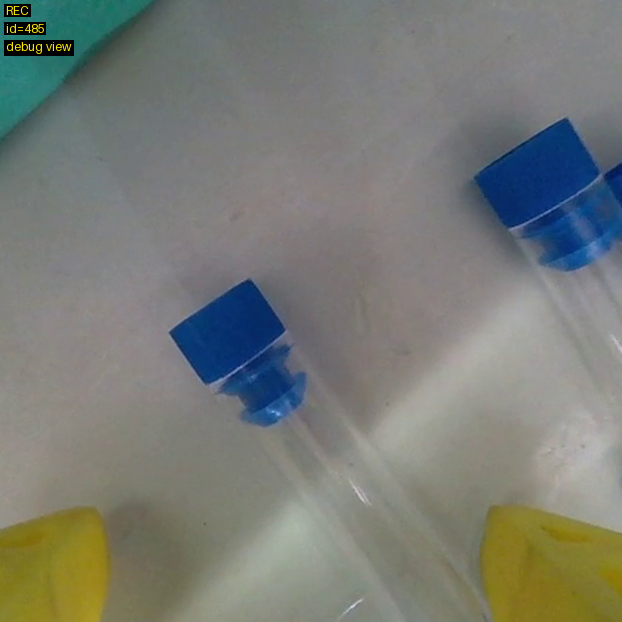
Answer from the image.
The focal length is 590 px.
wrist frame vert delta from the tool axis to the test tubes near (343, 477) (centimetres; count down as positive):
-0.6
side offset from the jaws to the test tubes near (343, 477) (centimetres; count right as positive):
+0.8
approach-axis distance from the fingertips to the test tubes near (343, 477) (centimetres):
0.7
